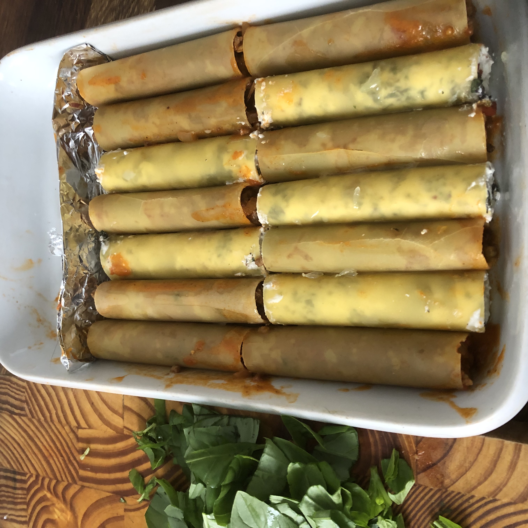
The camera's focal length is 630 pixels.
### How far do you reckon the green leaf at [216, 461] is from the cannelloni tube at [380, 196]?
13.9 centimeters

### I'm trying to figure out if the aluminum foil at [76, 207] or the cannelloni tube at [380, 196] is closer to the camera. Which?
The cannelloni tube

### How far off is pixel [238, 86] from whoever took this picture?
30.2 centimeters

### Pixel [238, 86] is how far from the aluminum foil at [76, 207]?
11.7 centimeters

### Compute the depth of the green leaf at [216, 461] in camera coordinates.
28.3 centimeters

